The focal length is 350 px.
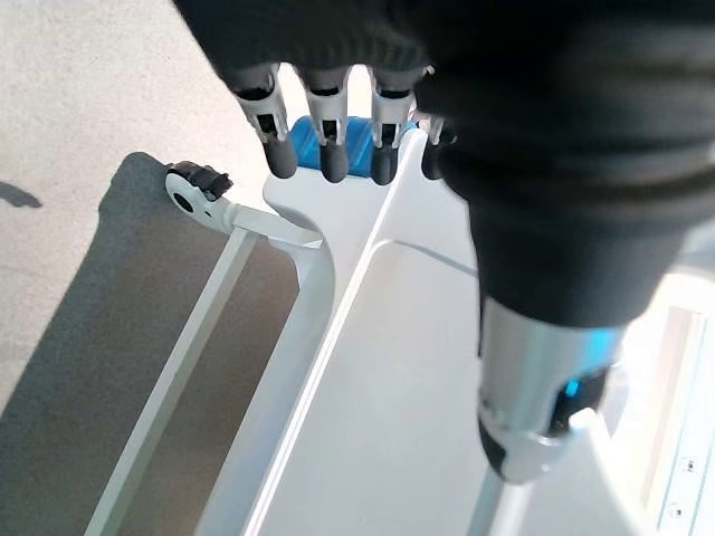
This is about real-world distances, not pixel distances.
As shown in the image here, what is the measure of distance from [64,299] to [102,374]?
12.9 centimetres

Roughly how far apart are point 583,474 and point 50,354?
0.649 metres

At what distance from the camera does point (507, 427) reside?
80mm

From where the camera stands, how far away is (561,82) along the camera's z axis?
0.043 metres

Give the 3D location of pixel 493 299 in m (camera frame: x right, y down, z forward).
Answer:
(0.024, 0.002, 0.067)

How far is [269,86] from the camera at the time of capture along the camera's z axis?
12.2 cm

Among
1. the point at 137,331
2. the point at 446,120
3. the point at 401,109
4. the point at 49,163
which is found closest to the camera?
the point at 446,120

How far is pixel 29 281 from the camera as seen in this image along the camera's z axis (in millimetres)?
472

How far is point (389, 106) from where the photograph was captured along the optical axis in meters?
0.143

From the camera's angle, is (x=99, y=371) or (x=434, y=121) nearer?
(x=434, y=121)

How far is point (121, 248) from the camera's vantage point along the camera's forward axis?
53.0 cm

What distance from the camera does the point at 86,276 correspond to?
0.508 meters

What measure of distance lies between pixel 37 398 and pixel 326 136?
0.605 metres

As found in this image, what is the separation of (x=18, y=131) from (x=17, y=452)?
1.464 ft

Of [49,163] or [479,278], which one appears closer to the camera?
[479,278]

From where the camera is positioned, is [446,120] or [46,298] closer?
[446,120]

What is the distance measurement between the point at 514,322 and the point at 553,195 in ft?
0.081

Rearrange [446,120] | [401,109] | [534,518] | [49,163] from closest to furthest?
[446,120] → [534,518] → [401,109] → [49,163]

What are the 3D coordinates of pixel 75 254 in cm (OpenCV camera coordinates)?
(-41.2, -4.8, 49.5)

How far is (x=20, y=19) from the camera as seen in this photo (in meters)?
0.419

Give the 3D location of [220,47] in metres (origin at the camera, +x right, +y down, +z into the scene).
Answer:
(-0.030, -0.050, 0.072)

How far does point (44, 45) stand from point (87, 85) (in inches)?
2.40

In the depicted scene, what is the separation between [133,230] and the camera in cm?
53.7
